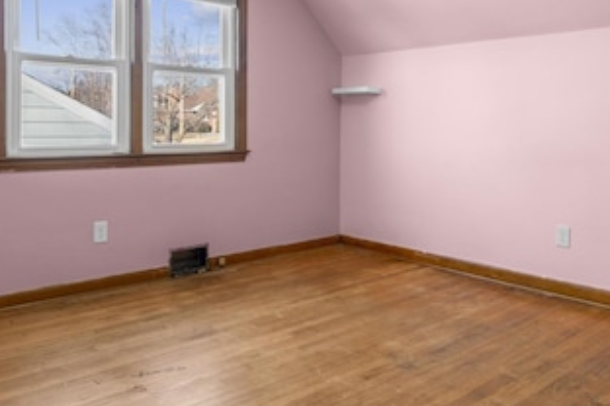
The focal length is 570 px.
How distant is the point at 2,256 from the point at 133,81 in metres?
1.27

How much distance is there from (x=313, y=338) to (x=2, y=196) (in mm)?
1921

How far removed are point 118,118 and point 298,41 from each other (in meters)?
1.58

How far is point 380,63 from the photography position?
458 centimetres

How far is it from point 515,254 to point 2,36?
3390 mm

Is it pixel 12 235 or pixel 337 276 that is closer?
pixel 12 235

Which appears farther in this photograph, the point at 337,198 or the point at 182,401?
the point at 337,198

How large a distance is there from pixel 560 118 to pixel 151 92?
2.68m

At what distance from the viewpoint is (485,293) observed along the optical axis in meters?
3.63

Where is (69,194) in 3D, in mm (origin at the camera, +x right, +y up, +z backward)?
(-1402, 75, -3602)

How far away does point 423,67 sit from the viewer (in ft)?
14.0

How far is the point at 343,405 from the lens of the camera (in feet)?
7.38

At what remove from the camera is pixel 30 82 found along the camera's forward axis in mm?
3433

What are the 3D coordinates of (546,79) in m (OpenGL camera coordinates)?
(1.57, 0.80, -3.52)

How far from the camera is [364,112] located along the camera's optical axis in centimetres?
476

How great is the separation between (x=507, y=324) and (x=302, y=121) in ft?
7.70

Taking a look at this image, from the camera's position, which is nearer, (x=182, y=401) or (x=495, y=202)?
(x=182, y=401)

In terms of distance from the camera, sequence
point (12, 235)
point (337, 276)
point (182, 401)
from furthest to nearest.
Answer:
1. point (337, 276)
2. point (12, 235)
3. point (182, 401)

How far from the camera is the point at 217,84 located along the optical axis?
4.24 meters

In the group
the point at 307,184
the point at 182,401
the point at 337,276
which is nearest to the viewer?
the point at 182,401

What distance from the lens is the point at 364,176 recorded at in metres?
4.83

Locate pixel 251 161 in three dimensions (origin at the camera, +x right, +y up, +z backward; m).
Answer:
(-0.39, 0.34, -4.39)

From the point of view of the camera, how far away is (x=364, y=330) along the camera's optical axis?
3015 millimetres
